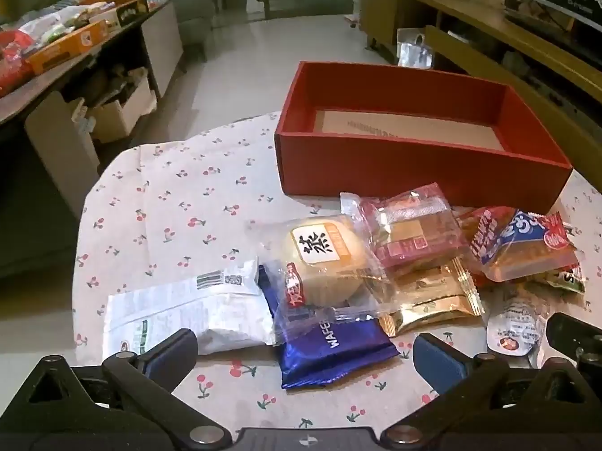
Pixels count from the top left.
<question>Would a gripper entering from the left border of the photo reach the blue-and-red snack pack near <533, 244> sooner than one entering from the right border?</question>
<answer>no</answer>
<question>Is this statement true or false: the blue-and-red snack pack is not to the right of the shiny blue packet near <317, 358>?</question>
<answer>false</answer>
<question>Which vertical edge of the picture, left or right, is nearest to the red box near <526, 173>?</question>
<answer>right</answer>
